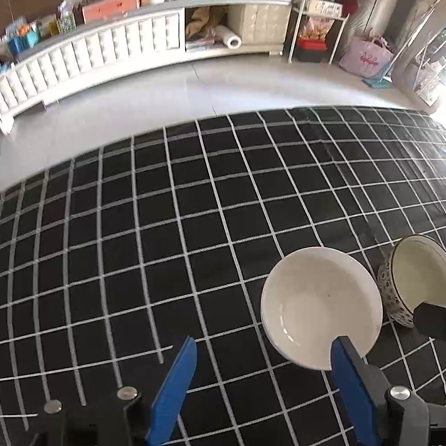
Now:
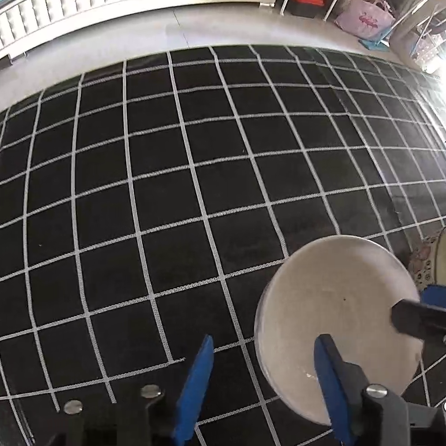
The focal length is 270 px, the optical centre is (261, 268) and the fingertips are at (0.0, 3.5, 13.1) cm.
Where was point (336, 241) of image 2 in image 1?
[312, 252]
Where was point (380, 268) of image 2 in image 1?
[348, 271]
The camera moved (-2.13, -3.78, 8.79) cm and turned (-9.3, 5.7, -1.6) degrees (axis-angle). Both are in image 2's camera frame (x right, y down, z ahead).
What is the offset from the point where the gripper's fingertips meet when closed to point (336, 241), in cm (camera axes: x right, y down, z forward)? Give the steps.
In image 1: (312, 252)
Lens distortion: small
Corrected for the turn = (312, 252) rotated by (9.3, -5.7, 1.6) degrees = (286, 209)
Shift in x = 286 − 336 = -50 px
Pixels from centre = 286 − 261 = 25 px
Depth = (focal length × move right − pixels from centre × move ahead) ÷ shift = (270 × (-2.13) − 25 × 8.79) ÷ (-50) = (-575.1 − 219.75) ÷ (-50) = -794.85 ÷ (-50) = 15.9 cm
Right of the camera ≈ 4.6 cm
Down from the camera ≈ -1.6 cm
From the fingertips = (right, down, depth) − fingertips = (4.6, -1.6, 15.9) − (0.0, 3.5, 13.1) = (4.6, -5.1, 2.8) cm
Is that point where the fingertips would close? no
